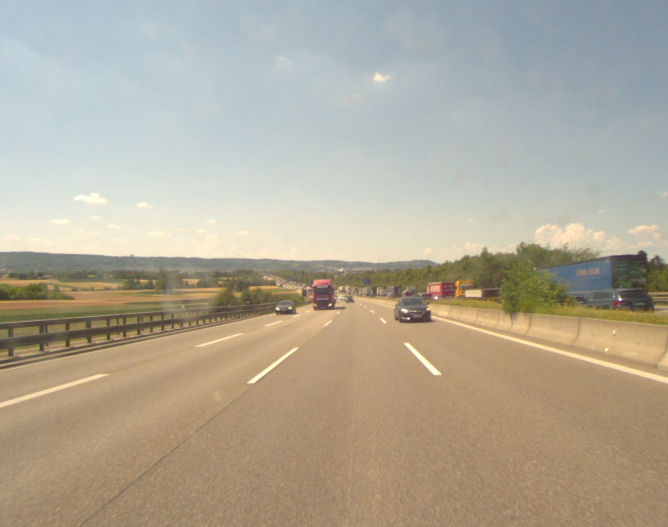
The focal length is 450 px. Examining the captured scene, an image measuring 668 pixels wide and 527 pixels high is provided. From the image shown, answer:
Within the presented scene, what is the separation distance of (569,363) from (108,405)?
31.0ft

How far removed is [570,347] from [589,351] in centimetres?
99

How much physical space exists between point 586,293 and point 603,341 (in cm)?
2749

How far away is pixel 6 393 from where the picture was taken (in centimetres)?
949

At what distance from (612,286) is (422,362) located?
26244 millimetres

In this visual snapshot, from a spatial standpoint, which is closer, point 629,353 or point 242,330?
point 629,353

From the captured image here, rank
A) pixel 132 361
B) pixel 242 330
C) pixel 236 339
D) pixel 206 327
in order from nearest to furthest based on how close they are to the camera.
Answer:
pixel 132 361 → pixel 236 339 → pixel 242 330 → pixel 206 327

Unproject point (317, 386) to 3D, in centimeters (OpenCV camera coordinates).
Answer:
(-29, 239, 861)

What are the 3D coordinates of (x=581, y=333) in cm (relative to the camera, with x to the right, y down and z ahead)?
(646, 183, 1131)

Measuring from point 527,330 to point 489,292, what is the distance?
55932 mm

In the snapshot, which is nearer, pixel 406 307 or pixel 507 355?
pixel 507 355

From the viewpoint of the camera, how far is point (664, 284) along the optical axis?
41439 millimetres

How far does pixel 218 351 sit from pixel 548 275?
12369mm

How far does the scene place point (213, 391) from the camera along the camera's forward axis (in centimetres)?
855

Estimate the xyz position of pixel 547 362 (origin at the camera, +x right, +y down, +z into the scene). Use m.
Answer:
(5.02, 2.32, 10.16)

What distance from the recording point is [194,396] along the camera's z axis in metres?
8.18

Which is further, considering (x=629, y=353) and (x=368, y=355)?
(x=368, y=355)

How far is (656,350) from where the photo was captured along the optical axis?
27.3 feet

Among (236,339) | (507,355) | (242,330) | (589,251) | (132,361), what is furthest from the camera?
(589,251)

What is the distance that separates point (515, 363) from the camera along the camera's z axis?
33.5 feet

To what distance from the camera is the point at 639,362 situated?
8599 millimetres

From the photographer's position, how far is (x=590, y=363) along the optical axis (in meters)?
9.78

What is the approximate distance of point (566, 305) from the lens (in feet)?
52.4
